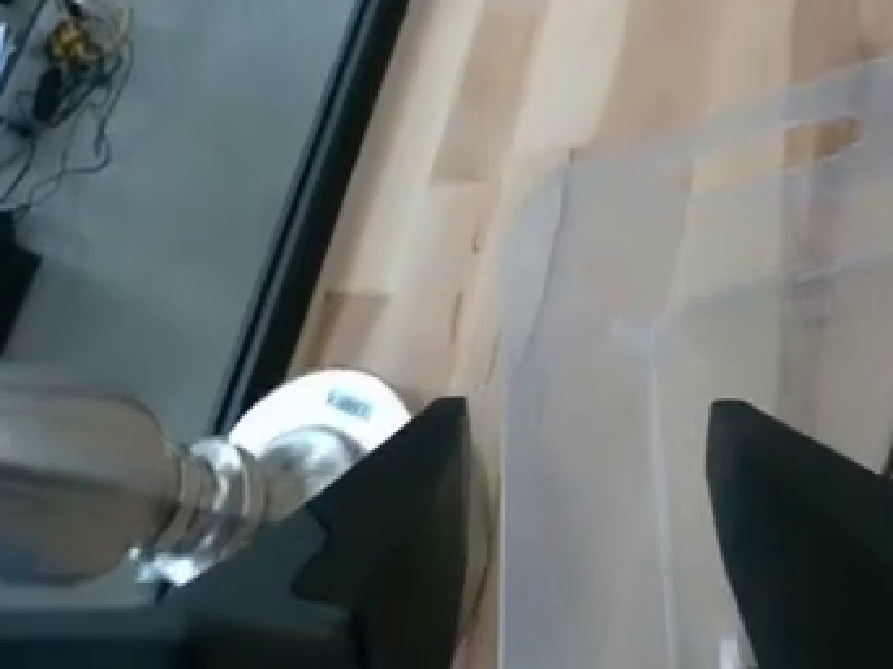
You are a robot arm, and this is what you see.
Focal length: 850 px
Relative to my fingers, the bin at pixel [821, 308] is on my right.
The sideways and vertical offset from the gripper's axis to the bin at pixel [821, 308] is 8.8 cm to the right and 4.3 cm down.
